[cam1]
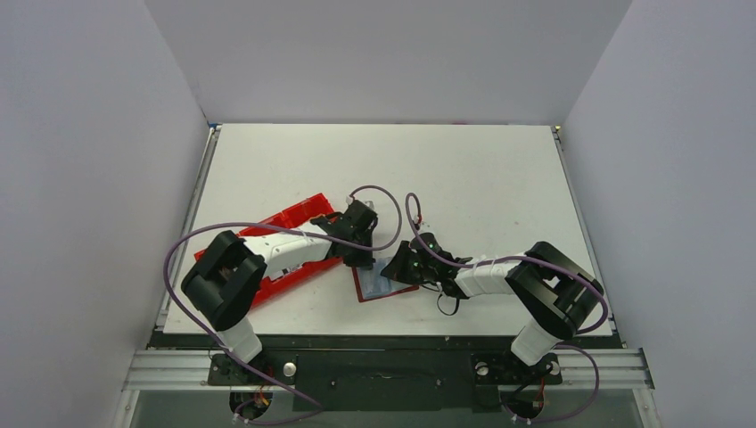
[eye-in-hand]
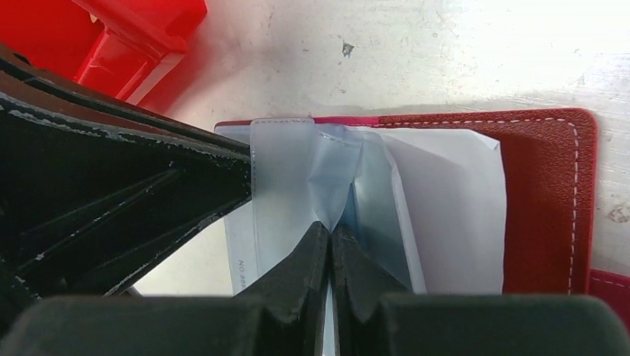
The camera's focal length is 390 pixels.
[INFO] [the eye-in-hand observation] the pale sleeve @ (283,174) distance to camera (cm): 14.8
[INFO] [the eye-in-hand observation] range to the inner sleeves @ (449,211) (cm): 11.7
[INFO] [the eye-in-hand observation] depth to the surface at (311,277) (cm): 9.0
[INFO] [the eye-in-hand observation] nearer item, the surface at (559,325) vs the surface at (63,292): surface at (559,325)
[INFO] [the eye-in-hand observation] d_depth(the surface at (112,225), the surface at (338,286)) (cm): 3.5
